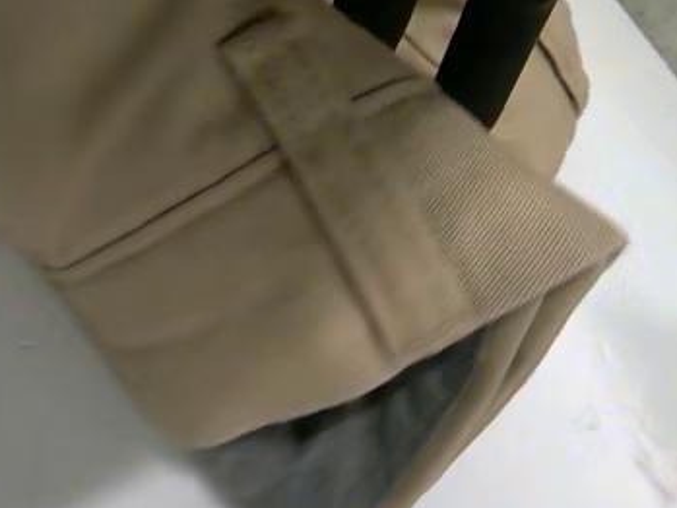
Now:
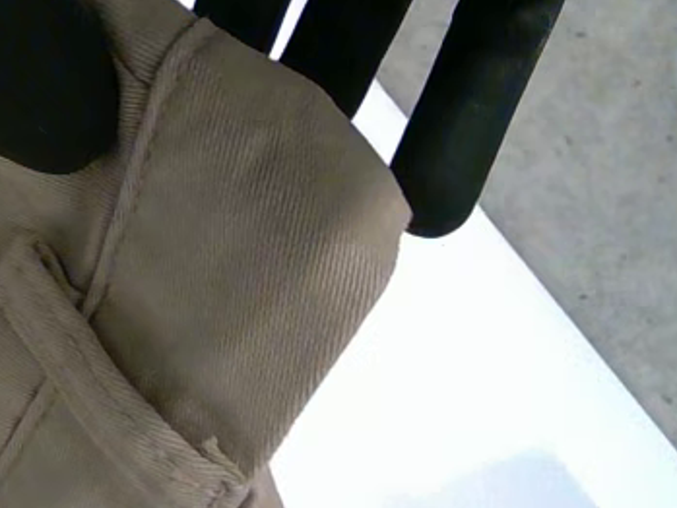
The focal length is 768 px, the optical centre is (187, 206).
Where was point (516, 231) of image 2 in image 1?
out of view
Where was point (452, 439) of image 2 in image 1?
out of view
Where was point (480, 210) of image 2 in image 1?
out of view
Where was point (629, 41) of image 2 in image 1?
out of view
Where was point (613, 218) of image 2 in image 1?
out of view
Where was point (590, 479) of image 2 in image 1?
out of view
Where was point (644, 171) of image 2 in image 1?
out of view
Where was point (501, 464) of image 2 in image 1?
out of view
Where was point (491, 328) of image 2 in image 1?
out of view
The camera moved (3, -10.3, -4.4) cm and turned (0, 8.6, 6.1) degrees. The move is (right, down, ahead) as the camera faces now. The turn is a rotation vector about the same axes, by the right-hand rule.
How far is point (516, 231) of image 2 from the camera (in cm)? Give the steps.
In image 1: out of view, so can't triangulate
Estimated depth: about 61.6 cm
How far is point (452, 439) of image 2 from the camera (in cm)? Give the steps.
In image 1: out of view, so can't triangulate
Estimated depth: about 39.6 cm
